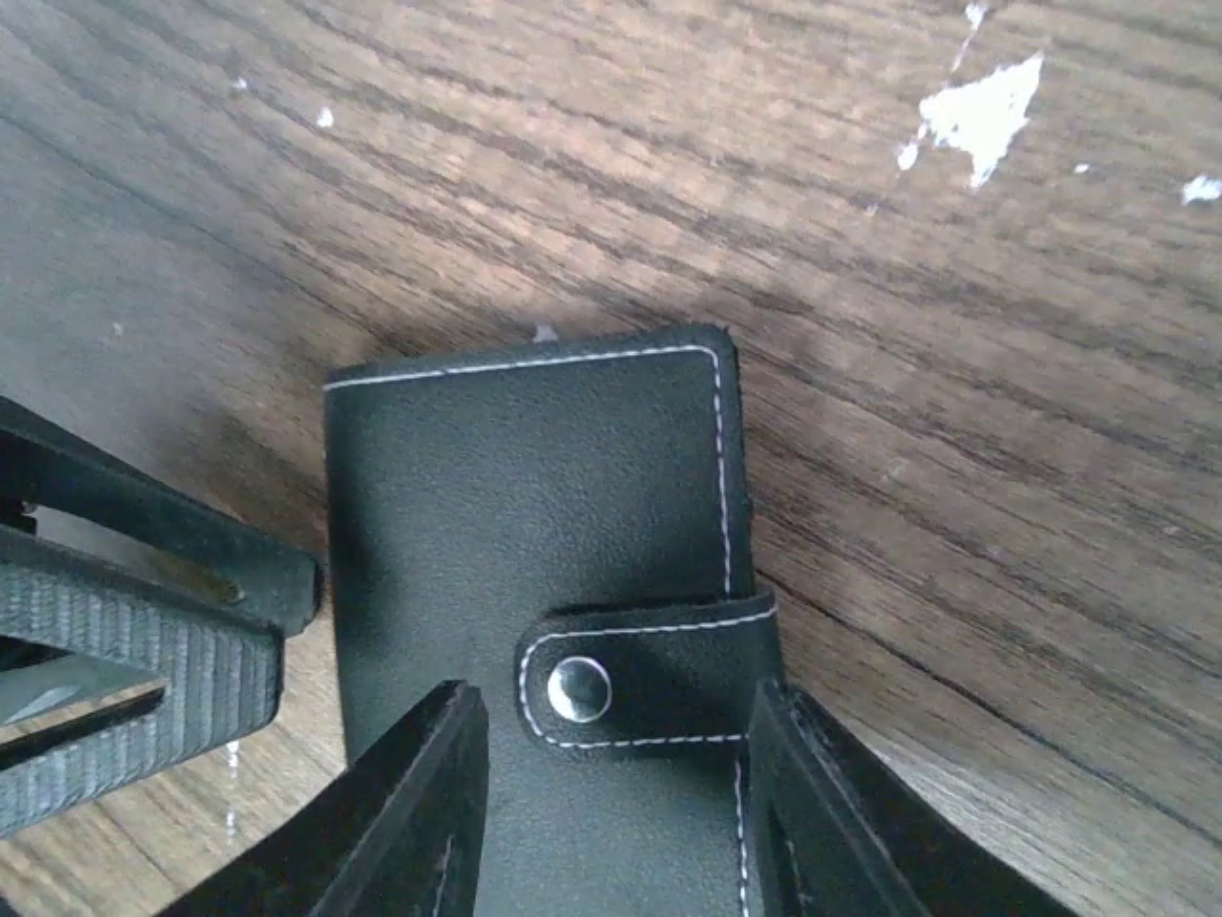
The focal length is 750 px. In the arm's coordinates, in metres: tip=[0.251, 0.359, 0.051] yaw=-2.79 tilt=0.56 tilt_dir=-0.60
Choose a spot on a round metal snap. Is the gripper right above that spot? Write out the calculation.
Round metal snap: pixel (579, 682)
Where the gripper would land: (650, 698)
Offset right in the image ≈ -0.010 m
Offset up in the image ≈ 0.002 m
Image right, in the arm's axes = (cos(yaw), sin(yaw)) = (cos(-2.79), sin(-2.79)) = (-0.939, -0.344)
Image up, in the arm's axes = (-sin(yaw), cos(yaw)) = (0.344, -0.939)
Move = offset right × image right + offset up × image up = -0.010 × (-0.939, -0.344) + 0.002 × (0.344, -0.939) = (0.010, 0.002) m
New position = tip + move = (0.251, 0.359) + (0.010, 0.002) = (0.261, 0.361) m
Distance to move = √(0.010² + 0.002²) = 0.010 m
Lined up (within 0.02 m)? 0.010 < 0.02, so yes
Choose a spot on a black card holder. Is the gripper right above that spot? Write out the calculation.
Black card holder: pixel (541, 507)
Where the gripper would land: (650, 698)
Offset right in the image ≈ -0.018 m
Offset up in the image ≈ 0.027 m
Image right, in the arm's axes = (cos(yaw), sin(yaw)) = (cos(-2.79), sin(-2.79)) = (-0.939, -0.344)
Image up, in the arm's axes = (-sin(yaw), cos(yaw)) = (0.344, -0.939)
Move = offset right × image right + offset up × image up = -0.018 × (-0.939, -0.344) + 0.027 × (0.344, -0.939) = (0.026, -0.019) m
New position = tip + move = (0.251, 0.359) + (0.026, -0.019) = (0.277, 0.340) m
Distance to move = √(0.026² + (-0.019)²) = 0.032 m
Lined up (within 0.02 m)? 0.032 ≥ 0.02, so no
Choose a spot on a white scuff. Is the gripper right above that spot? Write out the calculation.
White scuff: pixel (978, 115)
Where the gripper would land: (650, 698)
Offset right in the image ≈ 0.045 m
Offset up in the image ≈ 0.086 m
Image right, in the arm's axes = (cos(yaw), sin(yaw)) = (cos(-2.79), sin(-2.79)) = (-0.939, -0.344)
Image up, in the arm's axes = (-sin(yaw), cos(yaw)) = (0.344, -0.939)
Move = offset right × image right + offset up × image up = 0.045 × (-0.939, -0.344) + 0.086 × (0.344, -0.939) = (-0.013, -0.096) m
New position = tip + move = (0.251, 0.359) + (-0.013, -0.096) = (0.238, 0.263) m
Distance to move = √((-0.013)² + (-0.096)²) = 0.097 m
Lined up (within 0.02 m)? 0.097 ≥ 0.02, so no
